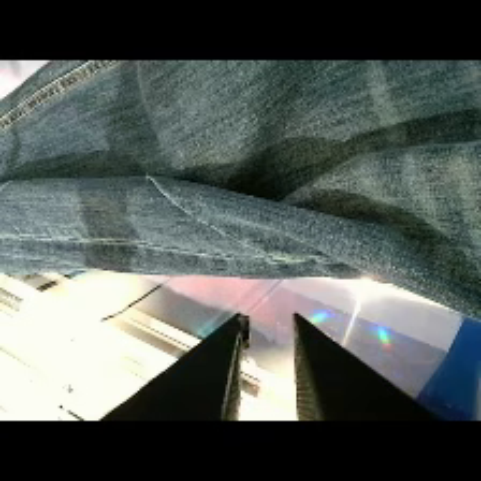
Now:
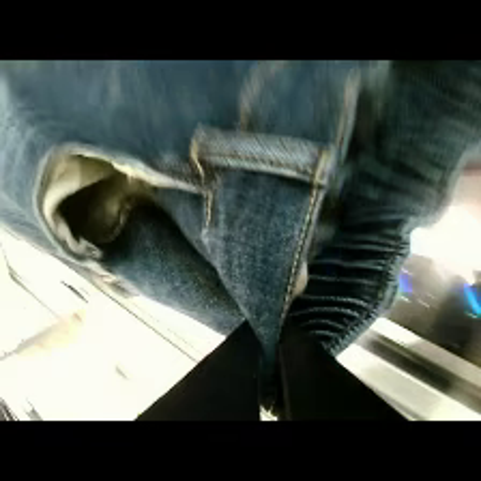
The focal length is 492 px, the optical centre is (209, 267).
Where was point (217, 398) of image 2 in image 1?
on the gripper
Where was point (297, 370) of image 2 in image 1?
on the gripper
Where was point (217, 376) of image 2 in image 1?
on the gripper
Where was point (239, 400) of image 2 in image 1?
on the gripper
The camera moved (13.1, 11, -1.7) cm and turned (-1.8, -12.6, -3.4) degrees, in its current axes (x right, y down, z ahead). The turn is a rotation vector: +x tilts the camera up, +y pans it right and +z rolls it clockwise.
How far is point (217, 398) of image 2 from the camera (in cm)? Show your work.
Same point in image 1: it moves with the camera, so can't triangulate
Depth ≈ 10.8 cm
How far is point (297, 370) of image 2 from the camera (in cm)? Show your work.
Same point in image 1: it moves with the camera, so can't triangulate
Depth ≈ 12.3 cm
